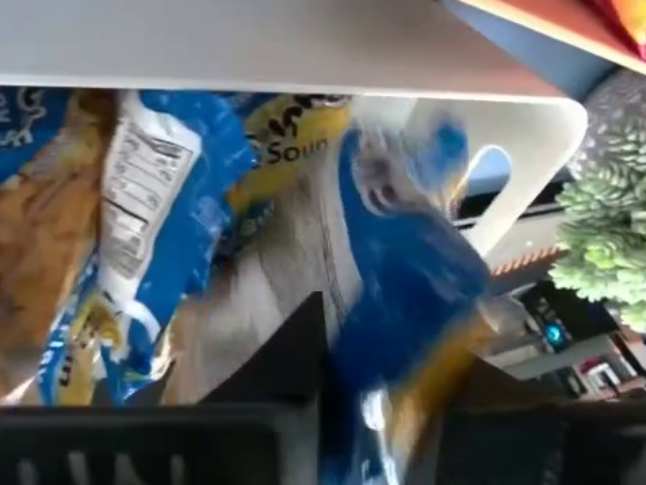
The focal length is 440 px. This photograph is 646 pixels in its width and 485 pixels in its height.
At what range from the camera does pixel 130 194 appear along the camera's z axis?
0.323 ft

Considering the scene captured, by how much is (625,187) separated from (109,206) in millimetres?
232

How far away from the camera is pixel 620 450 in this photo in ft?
0.118

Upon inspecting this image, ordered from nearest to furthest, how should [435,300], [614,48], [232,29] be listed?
[435,300], [232,29], [614,48]

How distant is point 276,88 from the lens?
0.303 ft

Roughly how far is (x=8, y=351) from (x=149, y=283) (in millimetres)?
33

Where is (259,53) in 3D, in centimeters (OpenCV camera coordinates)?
(-1.4, -4.1, 9.5)

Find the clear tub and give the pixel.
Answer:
(520, 175)

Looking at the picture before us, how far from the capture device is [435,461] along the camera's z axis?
2.50 inches

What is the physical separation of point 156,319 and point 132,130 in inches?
1.99

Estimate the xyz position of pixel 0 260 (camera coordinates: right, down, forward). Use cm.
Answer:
(-6.3, 0.4, 8.4)

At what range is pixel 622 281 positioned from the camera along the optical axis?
0.740 feet

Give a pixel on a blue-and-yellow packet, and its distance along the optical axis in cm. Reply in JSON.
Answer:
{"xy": [405, 230], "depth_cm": 8.4}

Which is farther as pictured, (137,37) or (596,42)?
(596,42)

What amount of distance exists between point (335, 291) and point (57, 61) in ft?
0.221

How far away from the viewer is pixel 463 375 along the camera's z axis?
2.58 inches

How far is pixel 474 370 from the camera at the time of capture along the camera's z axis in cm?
6.7

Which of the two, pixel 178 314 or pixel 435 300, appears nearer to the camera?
pixel 435 300

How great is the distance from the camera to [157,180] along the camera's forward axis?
0.314 feet
